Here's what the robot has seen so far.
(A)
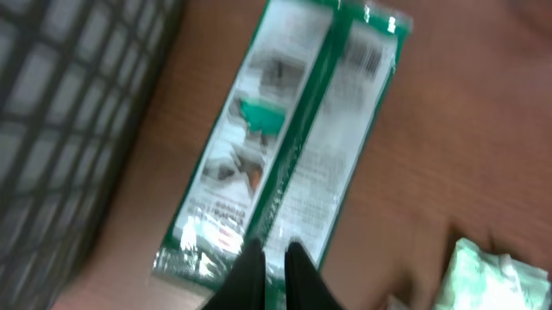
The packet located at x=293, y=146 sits twenty-five centimetres from the camera.
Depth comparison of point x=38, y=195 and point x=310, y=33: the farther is point x=310, y=33.
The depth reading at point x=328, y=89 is twenty-six centimetres.
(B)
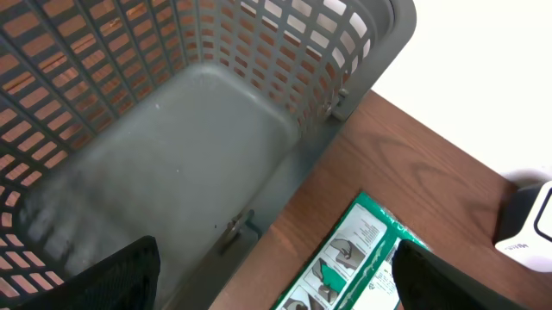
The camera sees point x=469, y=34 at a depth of thirty-nine centimetres.
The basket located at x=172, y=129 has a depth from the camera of forty-four centimetres.
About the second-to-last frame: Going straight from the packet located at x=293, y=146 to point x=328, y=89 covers six centimetres.
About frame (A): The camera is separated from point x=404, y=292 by twenty-six centimetres.
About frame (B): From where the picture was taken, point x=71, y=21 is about twenty-seven centimetres away.
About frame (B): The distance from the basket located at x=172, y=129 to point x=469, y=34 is forty-six centimetres.
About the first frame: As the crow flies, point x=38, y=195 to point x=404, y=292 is twenty-nine centimetres.
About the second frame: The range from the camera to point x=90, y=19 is twenty-nine centimetres.
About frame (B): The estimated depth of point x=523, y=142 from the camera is forty-six centimetres.
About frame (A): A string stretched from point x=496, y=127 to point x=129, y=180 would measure thirty-six centimetres.
